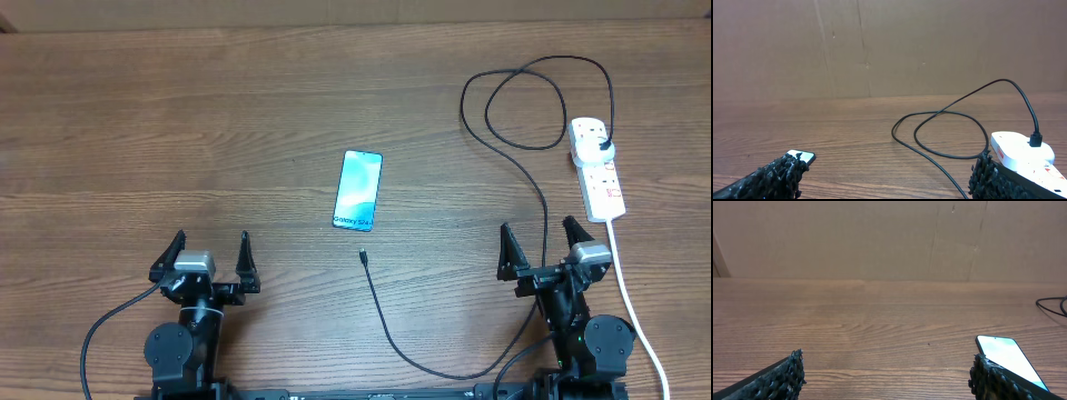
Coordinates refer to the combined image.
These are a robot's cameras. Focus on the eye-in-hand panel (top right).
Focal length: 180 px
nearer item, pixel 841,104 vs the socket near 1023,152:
the socket near 1023,152
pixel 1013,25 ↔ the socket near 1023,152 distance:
388 mm
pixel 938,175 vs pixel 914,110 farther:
pixel 914,110
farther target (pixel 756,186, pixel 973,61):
pixel 973,61
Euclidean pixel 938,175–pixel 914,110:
238 mm
